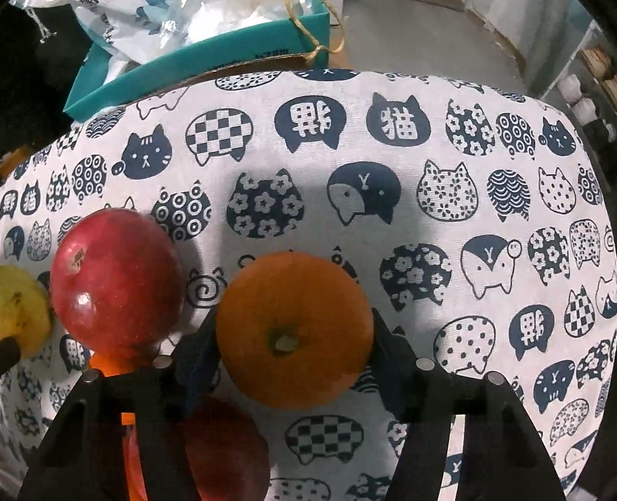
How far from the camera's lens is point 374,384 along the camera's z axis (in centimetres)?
11.8

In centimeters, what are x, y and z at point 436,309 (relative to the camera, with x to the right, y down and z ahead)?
(6.8, 3.1, 12.3)

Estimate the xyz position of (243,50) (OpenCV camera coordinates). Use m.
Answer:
(-0.065, -0.212, 0.209)

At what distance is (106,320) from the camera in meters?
0.074

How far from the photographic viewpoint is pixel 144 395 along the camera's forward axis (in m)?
0.055

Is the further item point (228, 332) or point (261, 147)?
point (261, 147)

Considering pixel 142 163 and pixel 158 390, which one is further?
pixel 142 163

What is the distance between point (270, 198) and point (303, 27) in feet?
0.690

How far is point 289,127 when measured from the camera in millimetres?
131

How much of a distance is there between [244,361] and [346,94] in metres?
0.140

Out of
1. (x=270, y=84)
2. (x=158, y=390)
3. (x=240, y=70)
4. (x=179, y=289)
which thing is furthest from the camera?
(x=240, y=70)

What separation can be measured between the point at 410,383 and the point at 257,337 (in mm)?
51

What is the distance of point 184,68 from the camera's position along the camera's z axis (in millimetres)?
207

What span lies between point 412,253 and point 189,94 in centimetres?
16.2

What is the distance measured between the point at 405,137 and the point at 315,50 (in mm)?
188

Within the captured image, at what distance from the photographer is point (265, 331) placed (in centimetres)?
8.0

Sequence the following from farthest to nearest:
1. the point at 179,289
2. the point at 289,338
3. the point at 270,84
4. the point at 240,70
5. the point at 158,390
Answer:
the point at 240,70 → the point at 270,84 → the point at 179,289 → the point at 289,338 → the point at 158,390

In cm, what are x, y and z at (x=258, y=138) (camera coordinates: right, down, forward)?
(-2.7, -6.2, 13.2)

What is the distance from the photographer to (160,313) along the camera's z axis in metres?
0.093

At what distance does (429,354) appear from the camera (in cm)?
11.9

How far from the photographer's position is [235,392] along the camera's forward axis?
119 mm

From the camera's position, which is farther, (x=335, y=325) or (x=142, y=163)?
(x=142, y=163)

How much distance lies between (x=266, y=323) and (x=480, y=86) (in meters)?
0.202
